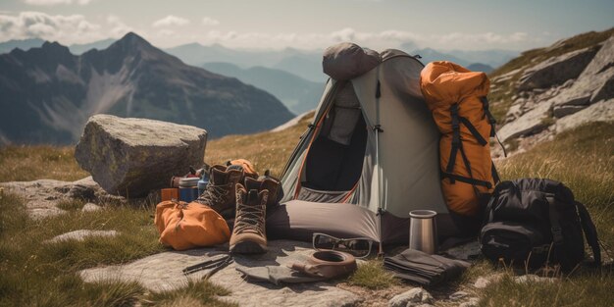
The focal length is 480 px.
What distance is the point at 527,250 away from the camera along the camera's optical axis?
5230 millimetres

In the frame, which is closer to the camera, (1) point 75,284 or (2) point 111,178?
(1) point 75,284

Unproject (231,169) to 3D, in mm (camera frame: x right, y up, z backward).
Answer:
(-1105, -231, -7012)

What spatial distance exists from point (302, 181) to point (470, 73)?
3.13 metres

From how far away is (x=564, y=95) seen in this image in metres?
19.4

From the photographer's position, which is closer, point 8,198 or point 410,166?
point 410,166

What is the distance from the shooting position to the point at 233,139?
32.3 metres

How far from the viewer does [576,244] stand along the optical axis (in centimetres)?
518

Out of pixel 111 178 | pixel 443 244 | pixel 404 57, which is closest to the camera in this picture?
pixel 443 244

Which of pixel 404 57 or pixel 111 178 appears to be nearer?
pixel 404 57

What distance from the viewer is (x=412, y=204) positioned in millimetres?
6637

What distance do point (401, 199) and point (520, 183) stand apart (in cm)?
154

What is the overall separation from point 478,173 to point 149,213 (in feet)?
17.0

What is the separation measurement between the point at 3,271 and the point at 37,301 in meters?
0.89

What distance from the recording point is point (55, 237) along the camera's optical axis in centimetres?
619

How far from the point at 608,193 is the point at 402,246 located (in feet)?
11.0

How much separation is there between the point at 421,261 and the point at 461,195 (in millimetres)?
1774

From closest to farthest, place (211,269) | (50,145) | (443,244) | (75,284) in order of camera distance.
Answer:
1. (75,284)
2. (211,269)
3. (443,244)
4. (50,145)

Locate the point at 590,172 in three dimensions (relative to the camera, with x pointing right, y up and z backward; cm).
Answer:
(492, -32, -825)

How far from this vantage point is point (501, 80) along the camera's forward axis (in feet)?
102

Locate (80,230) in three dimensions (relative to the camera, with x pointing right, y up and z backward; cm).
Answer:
(-322, -109, -678)

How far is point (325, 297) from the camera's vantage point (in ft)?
15.0

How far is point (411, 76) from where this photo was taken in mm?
7492
